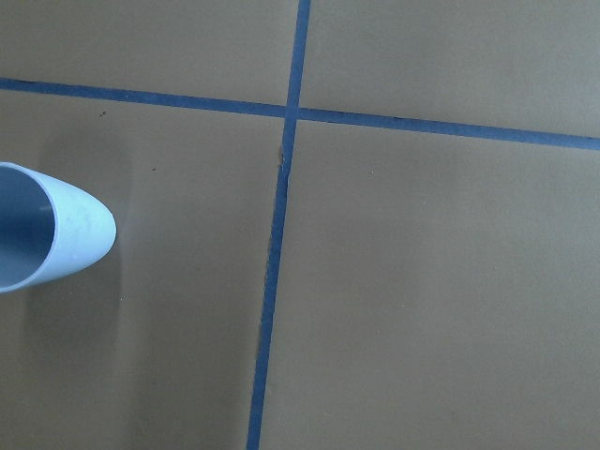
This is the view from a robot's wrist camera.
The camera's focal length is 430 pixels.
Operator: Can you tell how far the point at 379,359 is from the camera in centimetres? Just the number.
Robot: 35.5
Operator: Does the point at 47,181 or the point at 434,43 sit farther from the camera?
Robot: point at 434,43
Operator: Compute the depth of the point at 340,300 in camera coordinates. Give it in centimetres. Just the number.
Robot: 35.8
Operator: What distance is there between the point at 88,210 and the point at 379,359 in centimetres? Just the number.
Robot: 25.0
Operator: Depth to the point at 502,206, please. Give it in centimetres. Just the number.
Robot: 35.8
